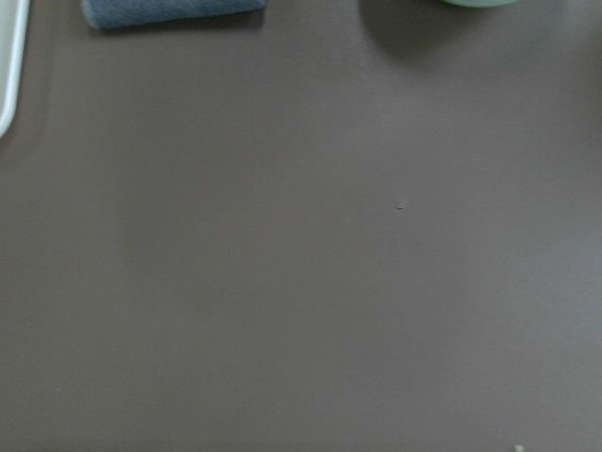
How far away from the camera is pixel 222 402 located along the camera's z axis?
0.268 metres

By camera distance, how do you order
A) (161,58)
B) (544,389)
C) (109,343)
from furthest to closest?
(161,58)
(109,343)
(544,389)

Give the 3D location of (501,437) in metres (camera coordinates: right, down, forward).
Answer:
(0.116, 0.124, 0.252)

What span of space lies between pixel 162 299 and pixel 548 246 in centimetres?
24.2

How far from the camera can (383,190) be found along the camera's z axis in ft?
0.905

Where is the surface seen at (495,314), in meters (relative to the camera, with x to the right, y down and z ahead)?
(0.116, 0.054, 0.261)

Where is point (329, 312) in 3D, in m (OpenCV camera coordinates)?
(0.017, 0.054, 0.270)

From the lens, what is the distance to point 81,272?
0.934 feet

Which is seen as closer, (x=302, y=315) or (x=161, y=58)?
(x=302, y=315)

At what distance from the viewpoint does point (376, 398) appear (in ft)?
0.855

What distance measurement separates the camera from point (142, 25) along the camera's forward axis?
0.995 ft

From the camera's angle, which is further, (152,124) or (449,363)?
(152,124)

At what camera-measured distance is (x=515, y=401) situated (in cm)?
25.4

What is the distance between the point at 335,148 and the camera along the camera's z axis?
0.922 feet

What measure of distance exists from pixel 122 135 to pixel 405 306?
217 mm

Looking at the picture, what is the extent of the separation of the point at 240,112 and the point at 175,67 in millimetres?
56

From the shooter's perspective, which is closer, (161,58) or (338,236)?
(338,236)

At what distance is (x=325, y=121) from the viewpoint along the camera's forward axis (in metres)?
0.284

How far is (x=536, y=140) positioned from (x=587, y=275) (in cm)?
8.7

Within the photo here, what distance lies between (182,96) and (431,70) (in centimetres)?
16.6

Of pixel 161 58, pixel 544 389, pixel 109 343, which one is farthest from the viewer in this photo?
pixel 161 58

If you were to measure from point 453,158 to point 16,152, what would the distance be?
11.47 inches

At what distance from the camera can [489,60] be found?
279mm
